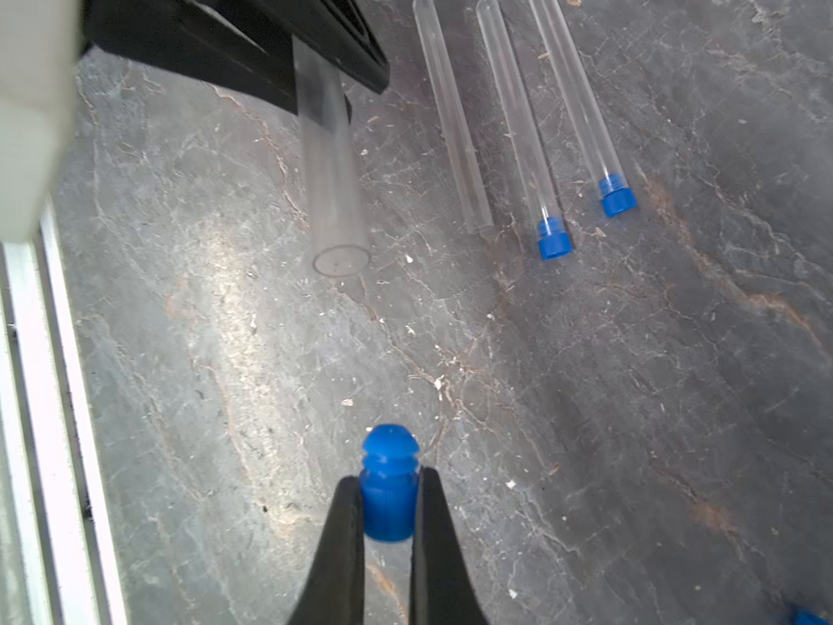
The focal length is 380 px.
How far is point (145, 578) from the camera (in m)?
0.226
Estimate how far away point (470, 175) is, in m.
0.230
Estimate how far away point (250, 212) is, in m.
0.246
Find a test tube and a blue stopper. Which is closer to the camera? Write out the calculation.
Test tube: pixel (541, 198), depth ≈ 22.2 cm
Blue stopper: pixel (390, 465), depth ≈ 8.7 cm
Comparison: 8.7 < 22.2
Answer: blue stopper
